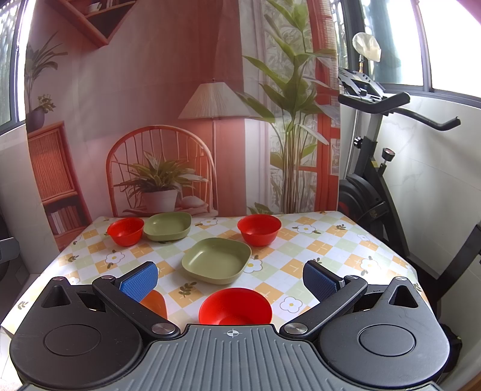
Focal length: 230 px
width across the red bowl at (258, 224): 0.11 meters.
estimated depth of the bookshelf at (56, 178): 0.71 meters.
